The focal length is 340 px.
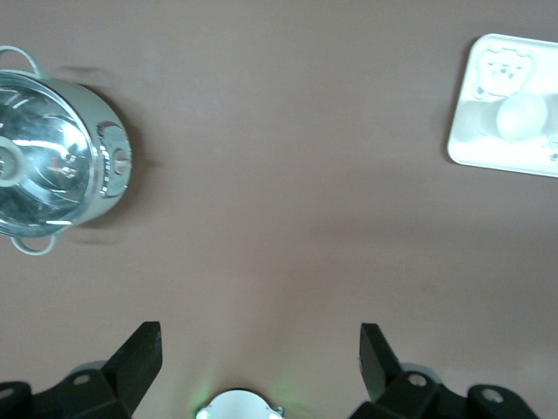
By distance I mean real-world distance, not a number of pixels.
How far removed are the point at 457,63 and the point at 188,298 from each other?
2.201ft

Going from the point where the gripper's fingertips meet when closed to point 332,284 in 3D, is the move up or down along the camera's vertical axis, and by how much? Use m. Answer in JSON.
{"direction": "down", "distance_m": 0.081}

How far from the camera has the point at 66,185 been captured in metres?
0.577

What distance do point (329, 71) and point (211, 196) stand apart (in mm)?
311

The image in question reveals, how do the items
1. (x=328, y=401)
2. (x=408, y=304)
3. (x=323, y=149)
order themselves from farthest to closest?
(x=328, y=401) → (x=408, y=304) → (x=323, y=149)

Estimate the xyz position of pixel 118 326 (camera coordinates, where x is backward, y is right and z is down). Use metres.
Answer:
(-0.707, -0.345, 0.238)

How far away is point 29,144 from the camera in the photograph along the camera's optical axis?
564 mm

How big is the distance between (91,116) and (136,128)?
0.112 meters

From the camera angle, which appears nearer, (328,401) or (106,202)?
(106,202)

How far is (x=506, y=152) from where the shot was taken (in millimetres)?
619

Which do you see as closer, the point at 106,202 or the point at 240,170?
the point at 106,202

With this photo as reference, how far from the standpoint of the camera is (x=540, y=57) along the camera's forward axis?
0.584m

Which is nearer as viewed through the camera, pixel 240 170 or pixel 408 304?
pixel 240 170

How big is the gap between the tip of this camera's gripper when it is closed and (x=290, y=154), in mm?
491

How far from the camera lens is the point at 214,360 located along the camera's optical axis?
2.391 ft

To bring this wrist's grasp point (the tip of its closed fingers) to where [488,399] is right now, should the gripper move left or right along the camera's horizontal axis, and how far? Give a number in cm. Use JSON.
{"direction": "right", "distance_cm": 6.9}

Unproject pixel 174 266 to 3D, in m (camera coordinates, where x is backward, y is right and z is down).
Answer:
(-0.676, -0.214, 0.107)

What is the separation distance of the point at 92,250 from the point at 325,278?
468 millimetres

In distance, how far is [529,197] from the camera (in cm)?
64.5

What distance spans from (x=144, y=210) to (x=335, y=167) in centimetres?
37.3

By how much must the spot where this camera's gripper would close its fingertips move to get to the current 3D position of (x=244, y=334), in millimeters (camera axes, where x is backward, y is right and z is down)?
(-549, -68, 195)

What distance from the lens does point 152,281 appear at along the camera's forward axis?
26.92 inches

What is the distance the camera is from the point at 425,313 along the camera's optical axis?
703 millimetres

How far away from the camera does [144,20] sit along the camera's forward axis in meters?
0.569

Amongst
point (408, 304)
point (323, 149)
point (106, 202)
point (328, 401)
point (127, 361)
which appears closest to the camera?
point (127, 361)

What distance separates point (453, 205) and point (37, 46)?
31.66 inches

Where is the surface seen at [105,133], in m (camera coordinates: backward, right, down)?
(-0.515, -0.270, -0.123)
